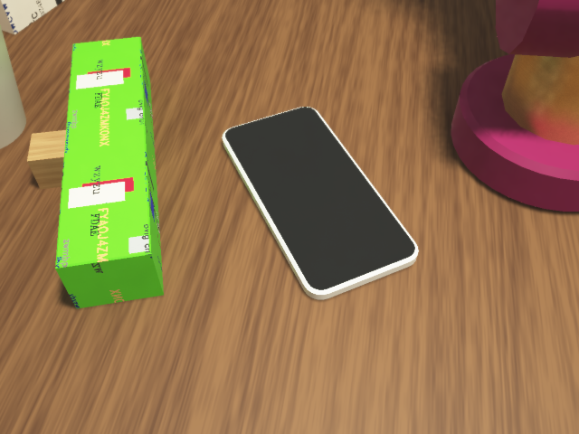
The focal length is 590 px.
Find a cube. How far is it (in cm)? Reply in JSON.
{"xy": [47, 158], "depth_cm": 36.1}
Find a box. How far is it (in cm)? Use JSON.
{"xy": [109, 179], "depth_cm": 33.0}
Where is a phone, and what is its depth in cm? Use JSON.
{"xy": [317, 202], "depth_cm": 36.0}
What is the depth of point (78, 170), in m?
0.334
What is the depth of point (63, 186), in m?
0.326
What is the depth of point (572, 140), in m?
0.352
